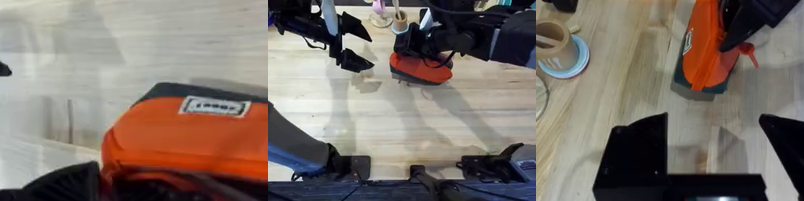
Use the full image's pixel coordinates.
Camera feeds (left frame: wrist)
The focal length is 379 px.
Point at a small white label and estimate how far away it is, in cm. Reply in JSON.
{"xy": [215, 107], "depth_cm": 22.3}
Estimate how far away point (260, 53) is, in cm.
26.8
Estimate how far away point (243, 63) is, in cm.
27.6
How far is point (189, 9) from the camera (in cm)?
29.7
